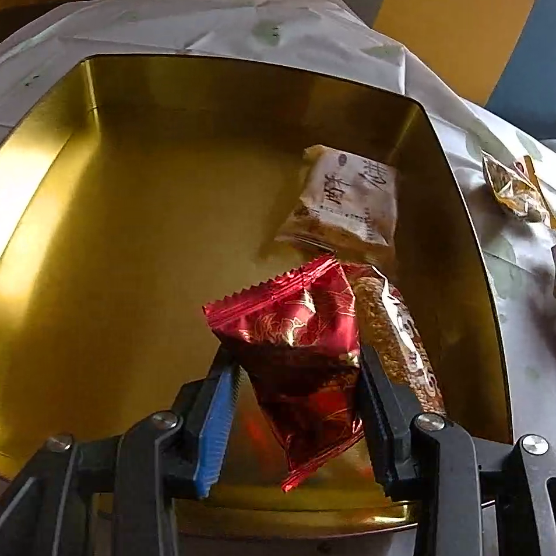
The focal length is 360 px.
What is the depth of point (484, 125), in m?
0.345
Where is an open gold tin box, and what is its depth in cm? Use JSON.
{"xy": [26, 237], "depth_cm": 17.5}
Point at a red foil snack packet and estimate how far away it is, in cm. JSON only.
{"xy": [300, 354], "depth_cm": 9.5}
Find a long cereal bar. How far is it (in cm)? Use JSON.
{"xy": [402, 348], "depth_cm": 15.9}
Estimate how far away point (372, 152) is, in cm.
28.2
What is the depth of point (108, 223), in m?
0.195
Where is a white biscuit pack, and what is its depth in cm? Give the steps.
Position in the image: (347, 208)
Edge pixels: (301, 193), (396, 221)
Apparent size = sqrt((396 - 301)**2 + (221 - 193)**2) = 99 px
Actual size ~ 6.2 cm
Depth = focal length * actual size / apparent size = 360 * 6.2 / 99 = 22.5 cm
